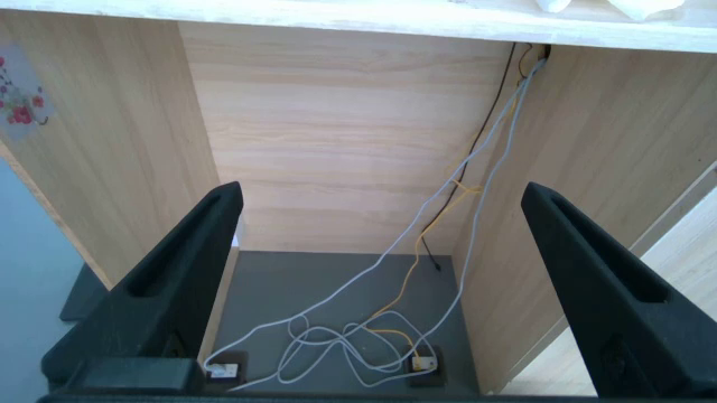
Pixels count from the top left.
- Let me know the depth of the surface at (x=267, y=136).
Options: 0.261 metres | 0.963 metres | 0.501 metres | 1.849 metres
- 0.963 metres
- How far does the camera sit from the surface at (x=550, y=349)?
Options: 0.354 metres | 0.755 metres | 0.166 metres
- 0.755 metres
- Estimate how far from the lens the surface at (x=235, y=283) is.
Options: 0.146 metres | 0.295 metres | 0.593 metres | 1.196 metres
- 1.196 metres
- distance the surface at (x=576, y=111) and the surface at (x=267, y=136)
Options: 0.441 metres | 0.682 metres
- 0.682 metres
